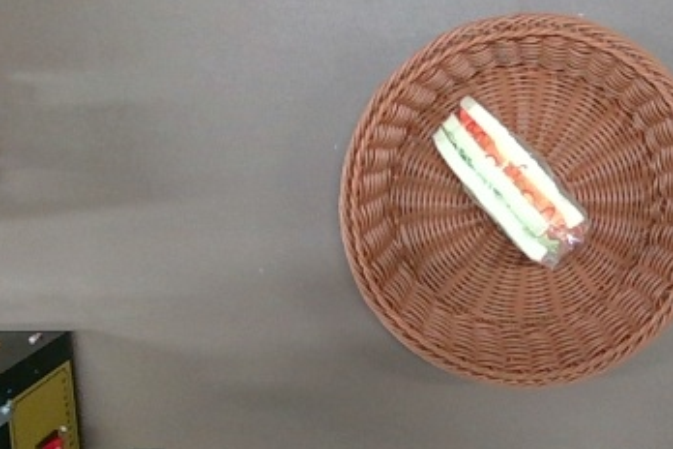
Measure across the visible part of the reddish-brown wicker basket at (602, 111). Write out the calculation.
Actual size ≈ 29.1 cm
Edges: (528, 14), (528, 384)
Size in pixels = 384 − 14 = 370 px
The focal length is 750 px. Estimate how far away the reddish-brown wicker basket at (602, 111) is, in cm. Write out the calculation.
Depth = focal length × actual size ÷ size in pixels = 750 × 29.1 ÷ 370 = 59.0 cm
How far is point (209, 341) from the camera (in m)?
0.661
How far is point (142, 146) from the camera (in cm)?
63.3
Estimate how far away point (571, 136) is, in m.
0.618
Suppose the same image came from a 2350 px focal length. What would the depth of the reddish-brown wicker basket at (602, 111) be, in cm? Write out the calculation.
Depth = focal length × actual size ÷ size in pixels = 2350 × 29.1 ÷ 370 = 184.8 cm
